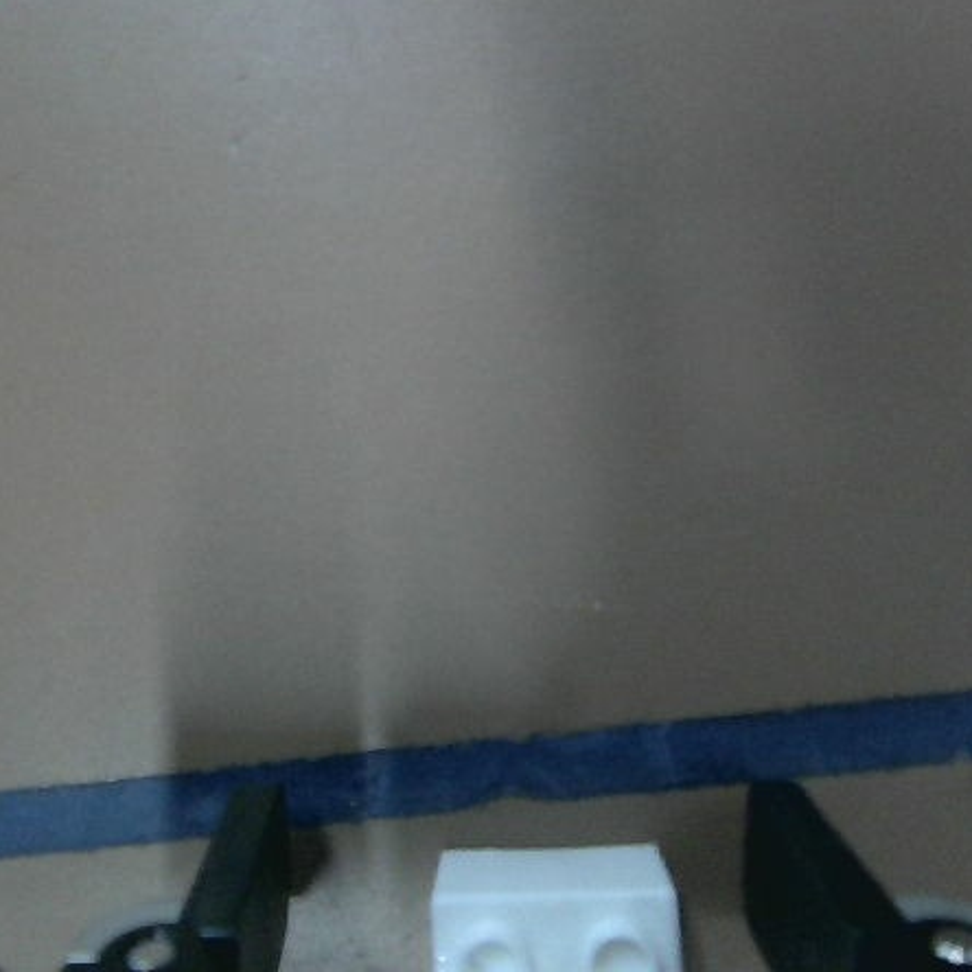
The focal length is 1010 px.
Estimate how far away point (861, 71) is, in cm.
16.4
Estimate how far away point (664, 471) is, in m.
0.161
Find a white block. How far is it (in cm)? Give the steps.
Position in the image: (541, 907)
Edge pixels: (432, 908), (677, 908)
Size in pixels = 677 - 432 = 245 px
Actual size: about 3.3 cm
Distance = focal length * actual size / size in pixels = 1010 * 3.3 / 245 = 13.6 cm
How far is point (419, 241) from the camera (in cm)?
16.8
